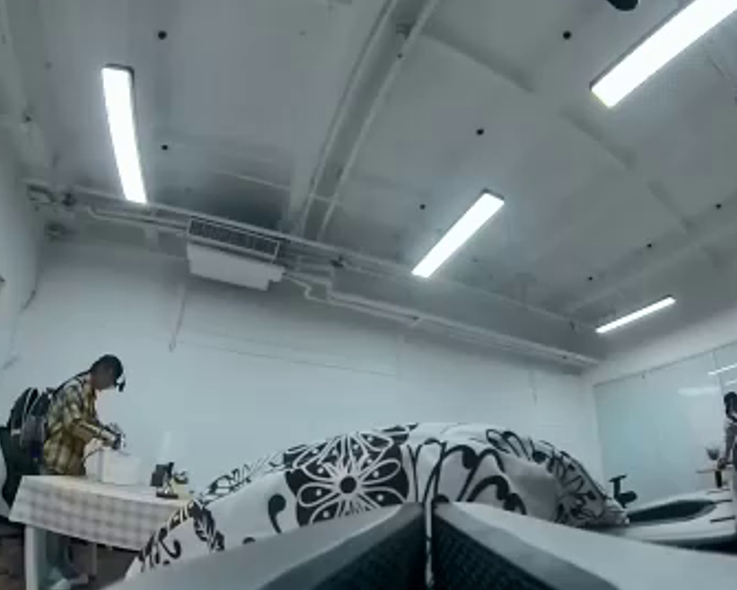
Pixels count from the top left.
Say the depth of pixel (588,219). Tell me briefly. -> 11.5 ft from the camera.
Which of these two is further from the camera: pixel (636,390), pixel (414,146)? Tell me briefly. -> pixel (636,390)
distance from pixel (414,146) to pixel (707,177)? Tell me briefly. -> Around 10.9 ft, point to point.
is pixel (707,177) further away than 20 ft from cam -> no
